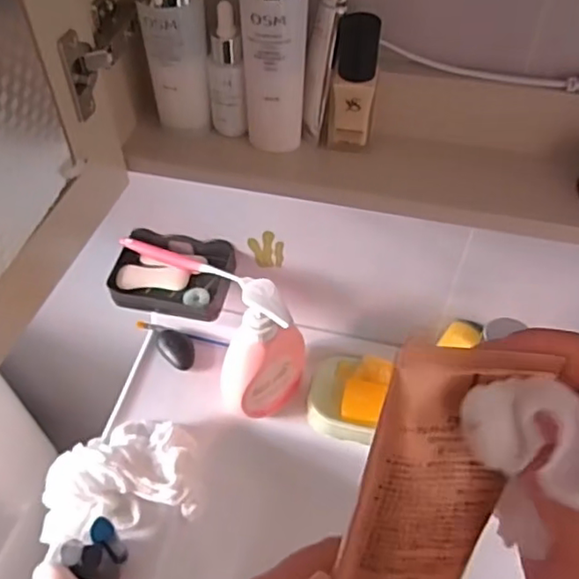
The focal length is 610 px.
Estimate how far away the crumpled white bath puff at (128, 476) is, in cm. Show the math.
Edges: (42, 495), (197, 461)
True size ≈ 17.4 cm
Size in the image = √((197 − 42)² + (495 − 461)²) = 159 px
Distance from the camera = focal length × true size ÷ size in the image = 610 × 17.4 ÷ 159 = 66.8 cm
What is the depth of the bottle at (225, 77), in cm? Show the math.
Edges: (220, 0), (231, 137)
True size ≈ 10.6 cm
Size in the image = √((231 − 220)² + (137 − 0)²) = 137 px
Distance from the camera = focal length × true size ÷ size in the image = 610 × 10.6 ÷ 137 = 47.2 cm
